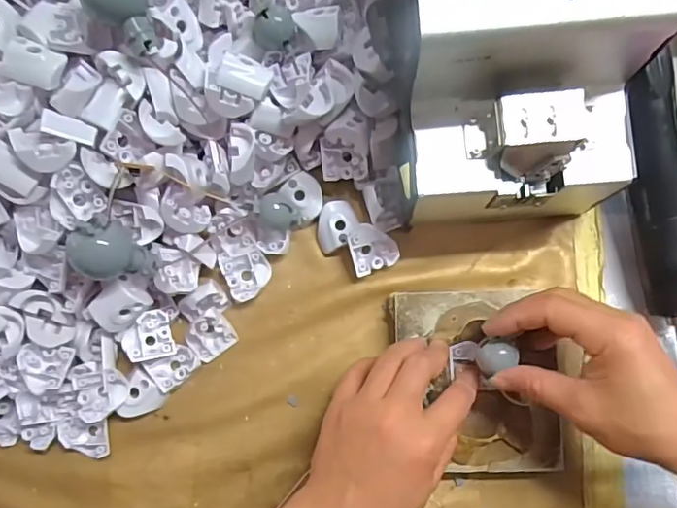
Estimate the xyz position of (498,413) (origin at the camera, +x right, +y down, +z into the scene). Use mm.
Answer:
(103, 103, 342)

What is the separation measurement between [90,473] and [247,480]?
11.0 cm

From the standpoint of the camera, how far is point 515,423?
0.34 m

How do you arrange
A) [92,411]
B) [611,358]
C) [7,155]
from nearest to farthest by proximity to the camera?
[611,358], [7,155], [92,411]

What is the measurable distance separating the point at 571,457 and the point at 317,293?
8.02 inches

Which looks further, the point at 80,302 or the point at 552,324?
the point at 80,302

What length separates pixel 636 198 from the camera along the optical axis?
358mm

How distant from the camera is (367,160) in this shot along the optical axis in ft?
1.22

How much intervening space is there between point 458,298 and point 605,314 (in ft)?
0.33

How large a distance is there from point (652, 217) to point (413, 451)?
21.9cm

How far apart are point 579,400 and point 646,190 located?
0.16 metres

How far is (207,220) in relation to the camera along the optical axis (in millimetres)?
372

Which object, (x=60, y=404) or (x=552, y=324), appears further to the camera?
(x=60, y=404)

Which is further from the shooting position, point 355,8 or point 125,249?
point 355,8

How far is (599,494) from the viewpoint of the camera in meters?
0.35

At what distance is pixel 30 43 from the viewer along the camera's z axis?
1.125ft

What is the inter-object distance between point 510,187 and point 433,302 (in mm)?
87

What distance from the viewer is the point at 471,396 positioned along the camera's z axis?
311mm

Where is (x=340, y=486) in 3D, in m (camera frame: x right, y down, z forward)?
(0.001, 0.122, 0.276)

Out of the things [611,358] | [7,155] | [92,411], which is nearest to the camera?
[611,358]

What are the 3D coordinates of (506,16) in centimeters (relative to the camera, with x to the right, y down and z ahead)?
(7.9, -11.0, 26.6)

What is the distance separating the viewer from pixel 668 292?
0.35m

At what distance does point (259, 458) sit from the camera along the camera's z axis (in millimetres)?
364
